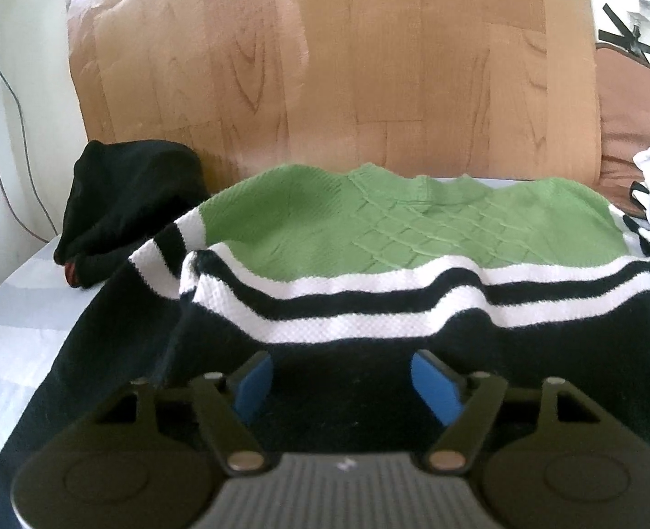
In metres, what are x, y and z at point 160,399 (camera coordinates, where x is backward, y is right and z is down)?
(-0.083, -0.046, 0.037)

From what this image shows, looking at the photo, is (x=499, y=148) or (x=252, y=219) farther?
(x=499, y=148)

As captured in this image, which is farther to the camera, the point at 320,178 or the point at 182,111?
the point at 182,111

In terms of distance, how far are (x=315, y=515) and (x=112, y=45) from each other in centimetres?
59.2

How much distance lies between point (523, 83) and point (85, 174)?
0.563 m

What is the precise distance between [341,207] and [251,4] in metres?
0.318

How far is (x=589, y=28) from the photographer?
305 mm

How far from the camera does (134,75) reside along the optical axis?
40.7 cm

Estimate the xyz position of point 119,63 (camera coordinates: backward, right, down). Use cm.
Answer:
(-39.2, -31.4, -30.3)

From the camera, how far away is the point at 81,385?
153 millimetres

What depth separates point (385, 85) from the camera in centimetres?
40.5

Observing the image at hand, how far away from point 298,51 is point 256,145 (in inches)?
5.64

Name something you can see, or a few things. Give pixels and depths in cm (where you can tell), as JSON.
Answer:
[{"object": "knitted sweater", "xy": [383, 221]}, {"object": "wooden headboard", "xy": [337, 79], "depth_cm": 40.8}, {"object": "black garment", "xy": [123, 203], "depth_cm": 31.1}]

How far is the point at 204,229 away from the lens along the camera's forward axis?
25.3 centimetres

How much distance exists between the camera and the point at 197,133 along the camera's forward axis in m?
0.457

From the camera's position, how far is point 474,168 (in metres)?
0.437

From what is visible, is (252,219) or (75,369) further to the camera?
(252,219)

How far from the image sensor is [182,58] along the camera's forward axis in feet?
1.309
